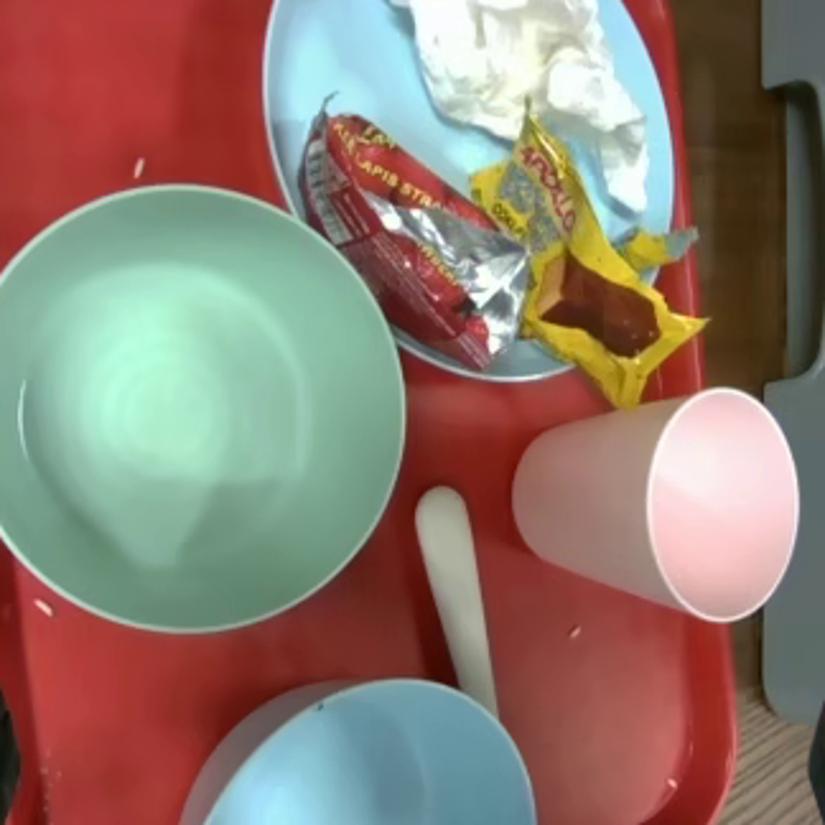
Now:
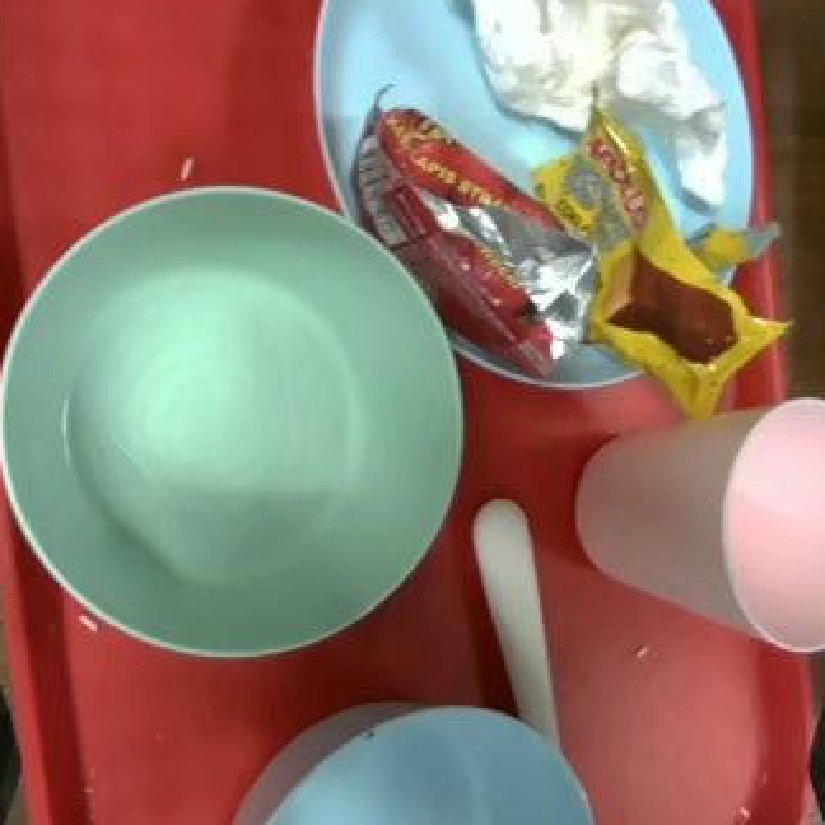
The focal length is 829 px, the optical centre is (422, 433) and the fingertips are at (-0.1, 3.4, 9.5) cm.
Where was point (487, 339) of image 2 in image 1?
[428, 334]
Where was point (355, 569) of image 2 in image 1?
[303, 551]
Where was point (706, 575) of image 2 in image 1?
[633, 555]
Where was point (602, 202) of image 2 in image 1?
[534, 206]
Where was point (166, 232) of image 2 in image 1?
[120, 228]
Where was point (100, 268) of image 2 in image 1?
[55, 263]
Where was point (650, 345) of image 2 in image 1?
[580, 340]
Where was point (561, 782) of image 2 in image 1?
[502, 752]
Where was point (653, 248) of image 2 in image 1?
[582, 249]
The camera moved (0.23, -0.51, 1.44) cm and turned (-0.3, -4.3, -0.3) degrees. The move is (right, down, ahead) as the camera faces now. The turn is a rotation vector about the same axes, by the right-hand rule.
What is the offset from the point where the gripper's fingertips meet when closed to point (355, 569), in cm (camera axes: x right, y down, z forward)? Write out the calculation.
Same point in image 1: (303, 551)
Lens distortion: small
Corrected for the turn = (303, 551) rotated by (0.3, 4.3, 0.3) degrees = (365, 545)
Disparity in y = 545 - 569 = -24 px
Pixels from centre = 545 - 433 = 112 px
Depth = (focal length · move down - pixels from centre · move ahead) / disparity = (829 · (-0.51) - 112 · 1.44) / (-24) = (-422.79 - 161.28) / (-24) = -584.07 / (-24) = 24.3 cm
Right of the camera = (x - centre x) · depth / focal length = (355 - 422) · 24.3 / 829 = -2.0 cm
Down from the camera = (y - centre y) · depth / focal length = (569 - 433) · 24.3 / 829 = 4.0 cm
Offset = (right, down, depth) - fingertips = (-2.0, 4.0, 24.3) - (-0.1, 3.4, 9.5) = (-1.9, 0.6, 14.8) cm
Between the fingers? no
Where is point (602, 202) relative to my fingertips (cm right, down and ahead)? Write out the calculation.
Same point in image 1: (534, 206)
Lens distortion: small
Corrected for the turn = (534, 206) rotated by (0.3, 4.3, 0.3) degrees = (600, 199)
Disparity in y = 199 - 202 = -3 px, too small to triangulate
Depth by eye ≈ 28.0 cm
Right of the camera = (x - centre x) · depth / focal length = (602 - 422) · 28.0 / 829 = 6.1 cm
Down from the camera = (y - centre y) · depth / focal length = (202 - 433) · 28.0 / 829 = -7.8 cm
Offset = (right, down, depth) - fingertips = (6.1, -7.8, 28.0) - (-0.1, 3.4, 9.5) = (6.2, -11.2, 18.5) cm
Between the fingers? no
